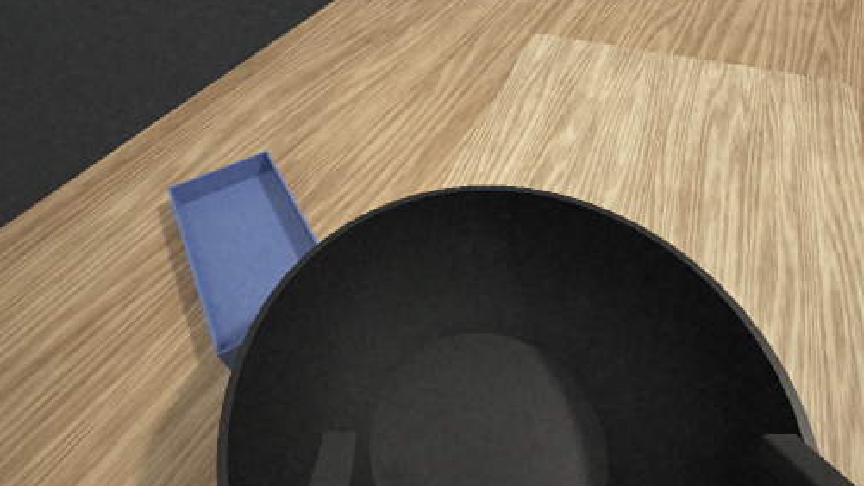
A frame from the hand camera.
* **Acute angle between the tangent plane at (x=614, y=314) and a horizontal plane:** 56 deg
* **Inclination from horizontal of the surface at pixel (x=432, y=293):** 50 deg
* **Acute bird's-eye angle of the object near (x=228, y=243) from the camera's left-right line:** 59 deg
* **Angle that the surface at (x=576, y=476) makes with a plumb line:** 90 deg
